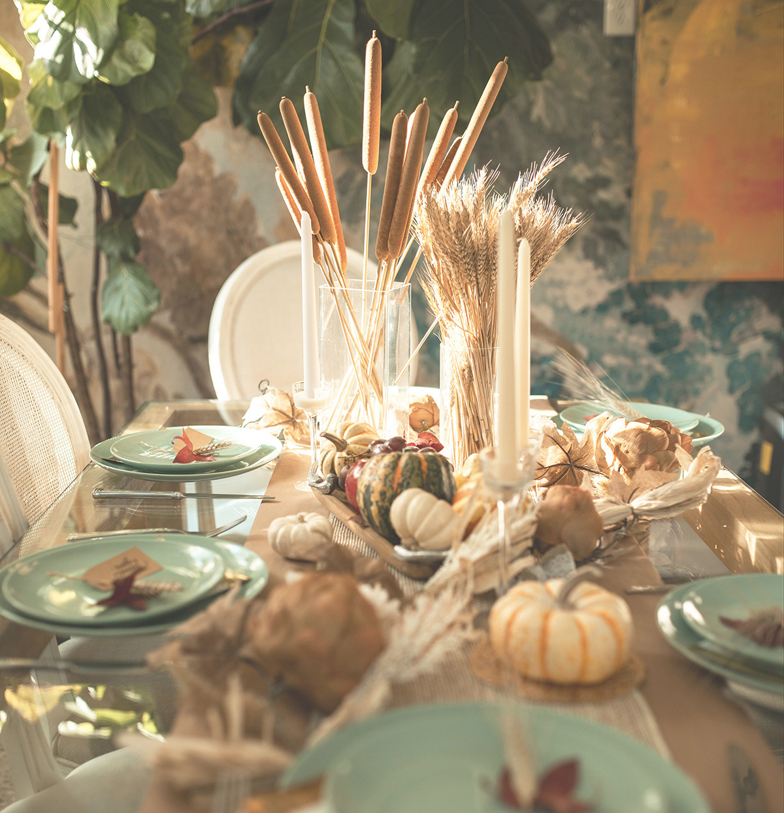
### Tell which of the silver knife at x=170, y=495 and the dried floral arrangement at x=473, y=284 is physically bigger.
The dried floral arrangement

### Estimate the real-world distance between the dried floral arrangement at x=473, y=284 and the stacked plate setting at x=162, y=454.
0.54m

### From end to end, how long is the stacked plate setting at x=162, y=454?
0.28m

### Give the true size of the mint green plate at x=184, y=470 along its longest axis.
0.26m

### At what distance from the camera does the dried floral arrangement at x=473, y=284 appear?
1.47m

